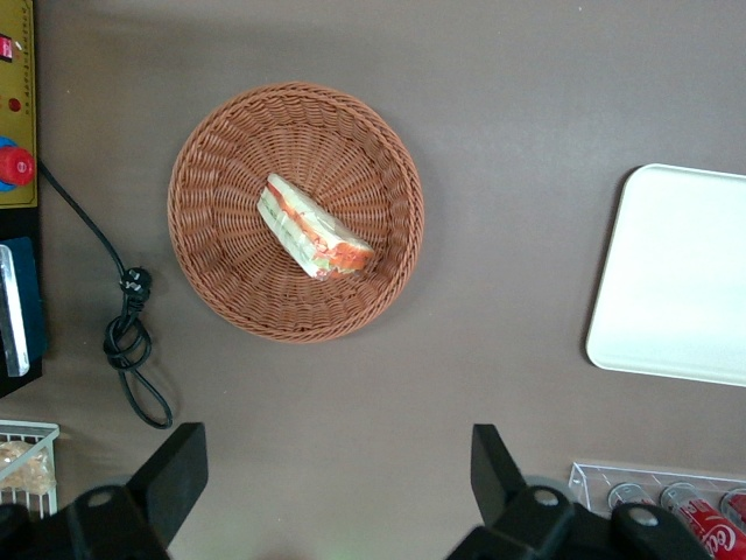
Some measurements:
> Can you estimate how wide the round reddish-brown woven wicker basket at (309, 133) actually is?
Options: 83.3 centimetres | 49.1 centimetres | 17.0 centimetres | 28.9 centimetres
28.9 centimetres
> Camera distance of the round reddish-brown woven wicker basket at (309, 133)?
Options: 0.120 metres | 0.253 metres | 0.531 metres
0.531 metres
